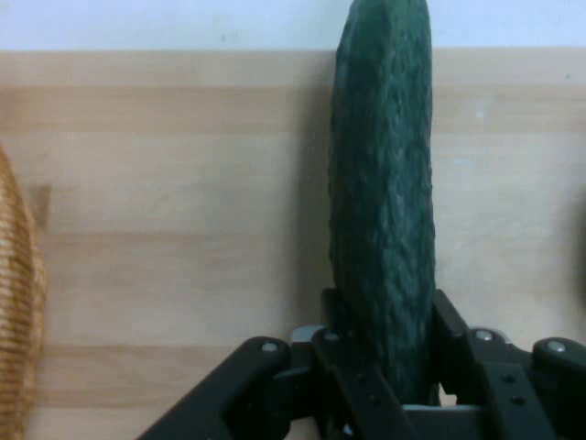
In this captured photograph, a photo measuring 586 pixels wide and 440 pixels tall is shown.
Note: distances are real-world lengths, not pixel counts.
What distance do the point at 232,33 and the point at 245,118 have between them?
43mm

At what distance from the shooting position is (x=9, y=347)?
0.16 metres

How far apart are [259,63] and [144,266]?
0.10 meters

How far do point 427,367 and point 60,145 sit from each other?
18.2 cm

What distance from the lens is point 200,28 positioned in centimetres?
25.7

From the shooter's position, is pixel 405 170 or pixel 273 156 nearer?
pixel 405 170

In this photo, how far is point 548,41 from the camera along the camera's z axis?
0.25m

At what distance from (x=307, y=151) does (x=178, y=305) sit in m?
0.09

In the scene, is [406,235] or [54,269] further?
[54,269]

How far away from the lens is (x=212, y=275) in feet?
0.75

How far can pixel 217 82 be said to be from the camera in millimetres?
250

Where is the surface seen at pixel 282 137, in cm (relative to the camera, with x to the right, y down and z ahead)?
(-0.5, -3.6, 24.2)

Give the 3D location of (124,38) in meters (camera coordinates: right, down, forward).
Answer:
(-0.077, -0.083, 0.257)

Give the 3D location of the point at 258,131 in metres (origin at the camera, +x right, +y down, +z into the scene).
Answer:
(-0.015, -0.039, 0.243)

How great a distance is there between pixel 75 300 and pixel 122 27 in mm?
126

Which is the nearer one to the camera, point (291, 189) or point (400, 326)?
point (400, 326)

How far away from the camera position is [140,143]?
0.799ft

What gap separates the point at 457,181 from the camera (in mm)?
236

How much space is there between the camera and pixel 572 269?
0.739 ft

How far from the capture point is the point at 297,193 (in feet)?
0.77

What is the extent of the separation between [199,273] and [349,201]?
92 millimetres
